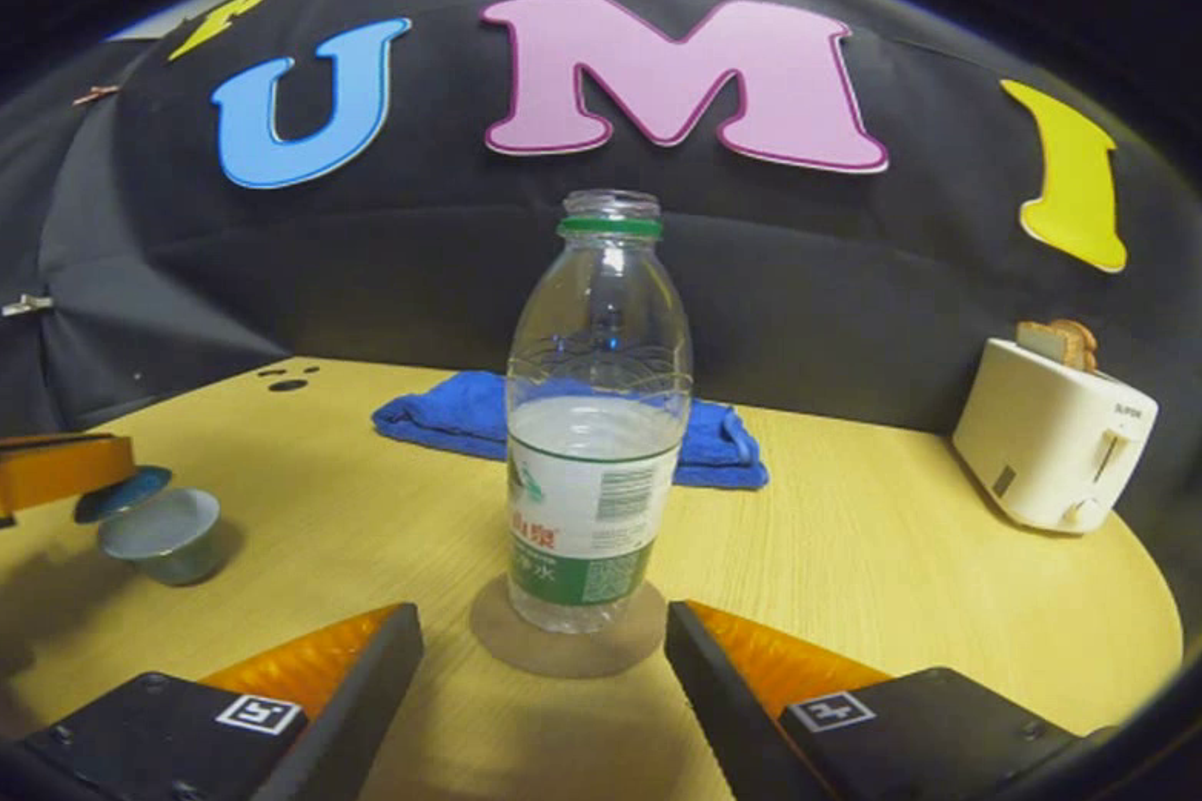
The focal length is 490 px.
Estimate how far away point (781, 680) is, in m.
0.088
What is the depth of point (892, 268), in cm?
37.8
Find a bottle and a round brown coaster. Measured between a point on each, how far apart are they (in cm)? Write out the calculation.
Bottle: pixel (598, 360), depth ≈ 14.6 cm
Round brown coaster: pixel (551, 652), depth ≈ 20.3 cm
Gap in the image plane ≈ 13.8 cm
Depth gap = 20.3 − 14.6 = 5.7 cm
Total distance = √(gap in the image plane² + depth gap²) = √(13.8² + 5.7²) = 14.9 cm
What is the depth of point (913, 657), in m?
0.177
